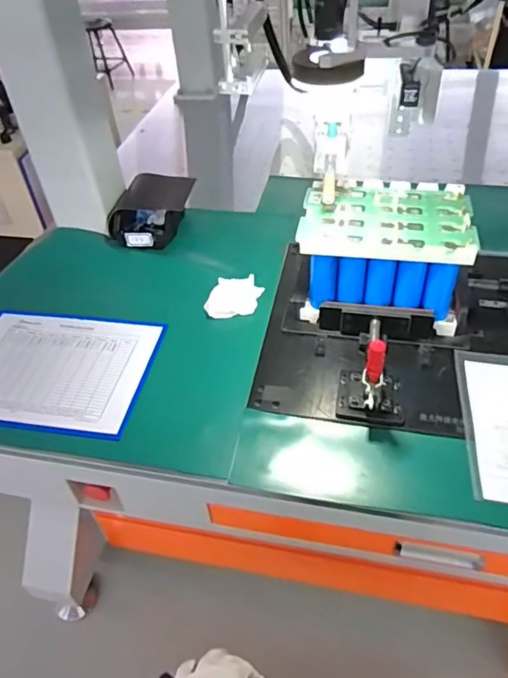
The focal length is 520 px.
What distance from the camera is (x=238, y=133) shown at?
1.82 m

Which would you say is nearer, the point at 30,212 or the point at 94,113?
the point at 94,113

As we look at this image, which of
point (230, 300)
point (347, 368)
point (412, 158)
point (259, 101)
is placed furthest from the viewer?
point (259, 101)

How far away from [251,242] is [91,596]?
0.93m

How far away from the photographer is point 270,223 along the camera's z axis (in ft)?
3.40

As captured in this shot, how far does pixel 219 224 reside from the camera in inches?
41.57

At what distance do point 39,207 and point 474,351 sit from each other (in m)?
1.04

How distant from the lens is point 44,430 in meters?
0.74

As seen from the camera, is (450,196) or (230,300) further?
(230,300)

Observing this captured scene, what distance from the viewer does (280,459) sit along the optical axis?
27.55 inches

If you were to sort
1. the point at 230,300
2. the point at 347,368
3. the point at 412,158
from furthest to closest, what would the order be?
the point at 412,158 → the point at 230,300 → the point at 347,368

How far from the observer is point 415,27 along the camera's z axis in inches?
19.89

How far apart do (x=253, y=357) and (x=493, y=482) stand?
359 millimetres

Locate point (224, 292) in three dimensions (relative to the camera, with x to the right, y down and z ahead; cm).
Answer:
(-5.1, -8.4, 89.0)

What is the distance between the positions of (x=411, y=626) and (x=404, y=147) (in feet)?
3.70

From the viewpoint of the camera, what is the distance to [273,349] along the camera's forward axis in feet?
2.63

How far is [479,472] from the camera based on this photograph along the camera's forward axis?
64.7 cm

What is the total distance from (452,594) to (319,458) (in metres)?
0.77

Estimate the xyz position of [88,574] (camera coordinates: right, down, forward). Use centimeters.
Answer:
(-37.5, 52.7, 121.8)

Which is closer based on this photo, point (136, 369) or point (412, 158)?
point (136, 369)

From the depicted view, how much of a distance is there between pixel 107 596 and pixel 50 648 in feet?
0.89

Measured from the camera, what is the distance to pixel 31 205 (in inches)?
51.63

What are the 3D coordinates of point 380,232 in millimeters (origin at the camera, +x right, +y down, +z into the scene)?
(181, -155, 729)
